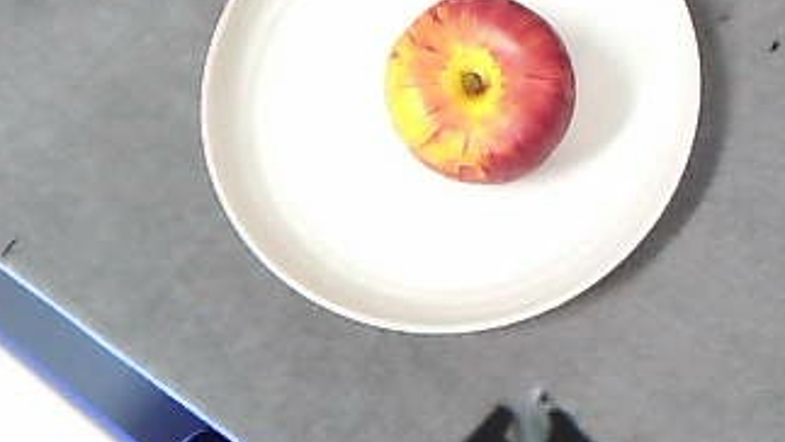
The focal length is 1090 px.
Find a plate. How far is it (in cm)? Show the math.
Position in the image: (326, 210)
Edge pixels: (202, 98), (701, 98)
Size in pixels = 701 − 202 = 499 px
Physical size ≈ 19.9 cm
Distance from the camera = focal length × physical size / size in pixels = 1090 × 19.9 / 499 = 43.5 cm
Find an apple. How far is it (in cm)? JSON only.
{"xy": [482, 88], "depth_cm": 39.9}
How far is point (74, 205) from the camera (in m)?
0.46
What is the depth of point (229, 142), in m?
0.44
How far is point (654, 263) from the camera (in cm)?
43.4
